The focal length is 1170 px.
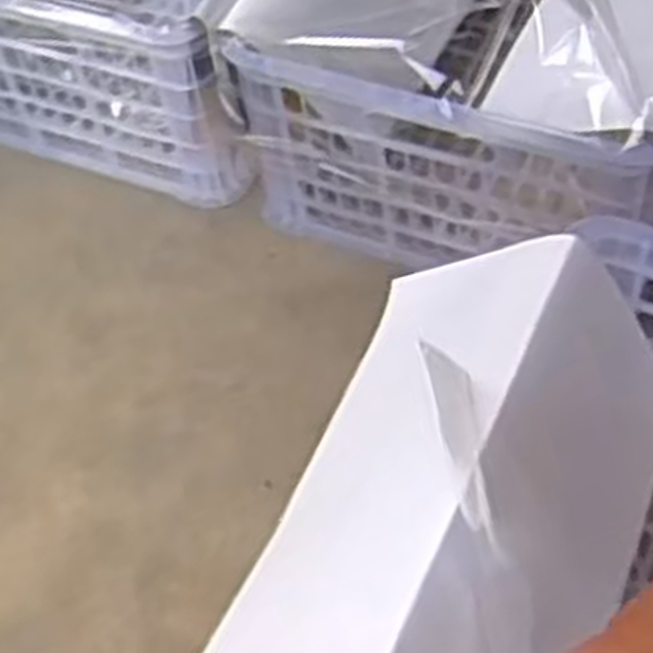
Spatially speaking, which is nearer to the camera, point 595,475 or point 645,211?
point 595,475

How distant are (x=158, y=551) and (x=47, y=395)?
0.149 metres

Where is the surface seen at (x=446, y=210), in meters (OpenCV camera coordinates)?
(0.084, -0.082, 0.819)

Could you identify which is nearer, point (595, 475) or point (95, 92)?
point (595, 475)

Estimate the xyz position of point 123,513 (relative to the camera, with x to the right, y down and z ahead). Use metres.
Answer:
(-0.133, 0.122, 0.773)

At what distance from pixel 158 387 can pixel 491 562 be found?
14.08 inches

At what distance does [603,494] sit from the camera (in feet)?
2.132

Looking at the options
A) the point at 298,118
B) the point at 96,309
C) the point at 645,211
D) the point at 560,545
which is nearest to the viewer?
the point at 560,545

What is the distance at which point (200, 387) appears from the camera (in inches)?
32.63

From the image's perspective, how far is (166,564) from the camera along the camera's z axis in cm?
75.0

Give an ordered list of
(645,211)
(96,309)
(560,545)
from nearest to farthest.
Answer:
(560,545) < (645,211) < (96,309)

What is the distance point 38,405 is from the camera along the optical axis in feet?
2.707

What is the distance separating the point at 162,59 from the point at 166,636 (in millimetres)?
384

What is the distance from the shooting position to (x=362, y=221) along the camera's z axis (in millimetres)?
858

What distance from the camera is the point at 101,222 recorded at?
0.909m

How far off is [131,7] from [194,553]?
0.527 metres

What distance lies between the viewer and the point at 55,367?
33.16 inches

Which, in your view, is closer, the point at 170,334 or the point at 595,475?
the point at 595,475

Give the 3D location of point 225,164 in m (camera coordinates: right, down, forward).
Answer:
(-0.076, -0.123, 0.882)

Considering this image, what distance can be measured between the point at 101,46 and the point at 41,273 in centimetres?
17.9

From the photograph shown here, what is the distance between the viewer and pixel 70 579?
747 mm

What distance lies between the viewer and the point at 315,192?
851 mm

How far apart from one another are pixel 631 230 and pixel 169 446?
349 millimetres
